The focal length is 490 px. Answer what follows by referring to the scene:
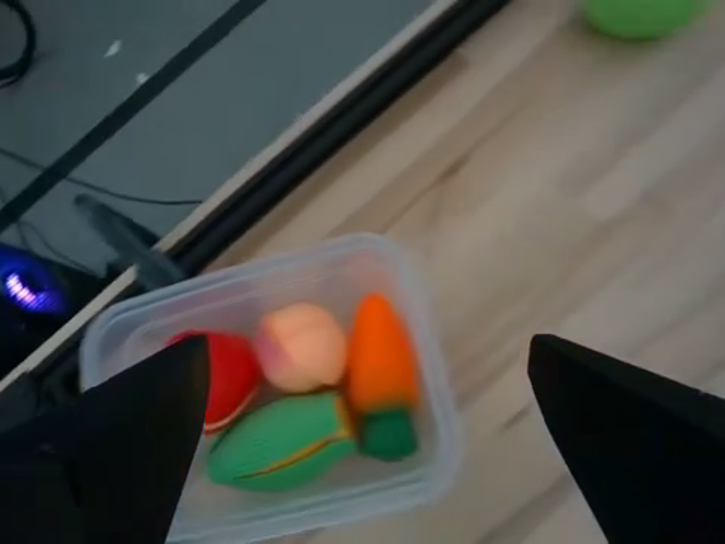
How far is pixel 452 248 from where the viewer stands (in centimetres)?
31.3

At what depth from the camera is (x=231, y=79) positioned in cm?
139.2

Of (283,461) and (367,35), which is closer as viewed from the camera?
(283,461)

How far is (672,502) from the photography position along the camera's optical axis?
0.234ft

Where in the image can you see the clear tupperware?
(295,287)

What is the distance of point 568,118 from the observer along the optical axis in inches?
12.78

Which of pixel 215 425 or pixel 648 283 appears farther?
pixel 648 283

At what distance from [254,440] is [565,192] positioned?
0.237 meters

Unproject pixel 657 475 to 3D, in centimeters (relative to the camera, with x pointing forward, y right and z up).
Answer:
(7.4, 4.3, -3.0)

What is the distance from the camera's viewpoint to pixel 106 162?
1.383 meters

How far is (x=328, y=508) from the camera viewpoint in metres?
0.204

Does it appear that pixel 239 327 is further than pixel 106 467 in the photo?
Yes

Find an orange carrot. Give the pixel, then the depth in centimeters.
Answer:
(381, 363), 26.6 centimeters

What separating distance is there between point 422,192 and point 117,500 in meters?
0.283

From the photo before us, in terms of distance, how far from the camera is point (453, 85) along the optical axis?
1.127 ft

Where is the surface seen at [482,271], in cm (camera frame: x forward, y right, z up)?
(30.7, 7.3, 0.0)

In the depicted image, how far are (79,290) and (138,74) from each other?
0.907 m

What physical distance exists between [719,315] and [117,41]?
1736 mm

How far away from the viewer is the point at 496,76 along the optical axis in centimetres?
34.0
